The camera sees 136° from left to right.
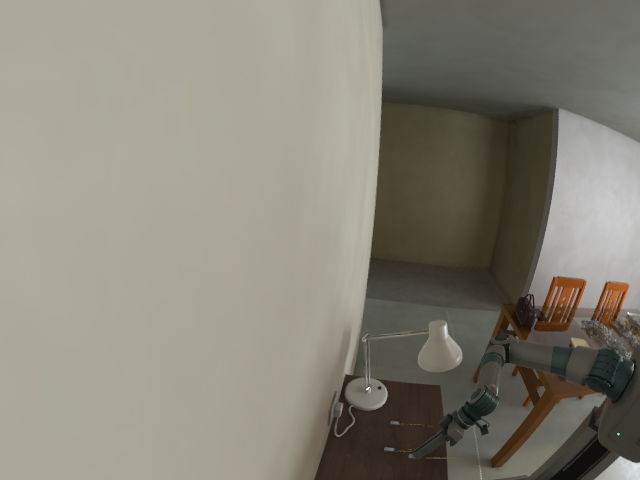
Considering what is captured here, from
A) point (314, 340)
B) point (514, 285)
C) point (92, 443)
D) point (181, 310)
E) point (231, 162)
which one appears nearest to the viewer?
point (92, 443)

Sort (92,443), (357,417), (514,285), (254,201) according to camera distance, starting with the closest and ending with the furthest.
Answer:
(92,443) < (254,201) < (357,417) < (514,285)

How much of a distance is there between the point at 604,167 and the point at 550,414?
2913mm

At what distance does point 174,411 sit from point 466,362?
8.751 ft

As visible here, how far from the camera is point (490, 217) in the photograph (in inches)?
152.22

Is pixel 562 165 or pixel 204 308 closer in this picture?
pixel 204 308

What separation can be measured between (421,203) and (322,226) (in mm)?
4184

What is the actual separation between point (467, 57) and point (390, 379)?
8.789ft

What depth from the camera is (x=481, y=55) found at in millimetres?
1460

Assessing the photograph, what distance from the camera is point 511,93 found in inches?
82.18

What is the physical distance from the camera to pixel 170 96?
71mm

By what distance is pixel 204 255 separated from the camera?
105 millimetres

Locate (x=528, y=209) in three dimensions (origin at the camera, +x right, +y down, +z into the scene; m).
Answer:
(2.792, -0.408, 2.855)

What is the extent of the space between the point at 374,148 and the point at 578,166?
297.5cm

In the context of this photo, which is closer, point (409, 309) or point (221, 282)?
point (221, 282)

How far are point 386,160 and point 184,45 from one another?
14.164 ft

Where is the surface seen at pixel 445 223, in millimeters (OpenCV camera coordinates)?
(2059, -271, 4107)

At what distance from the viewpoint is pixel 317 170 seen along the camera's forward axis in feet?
0.86

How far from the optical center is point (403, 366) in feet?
6.89

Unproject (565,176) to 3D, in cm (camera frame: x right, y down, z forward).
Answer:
(284.0, -73.4, 215.1)

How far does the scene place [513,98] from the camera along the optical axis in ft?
7.29

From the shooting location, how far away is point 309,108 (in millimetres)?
213

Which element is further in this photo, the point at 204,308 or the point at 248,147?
the point at 248,147
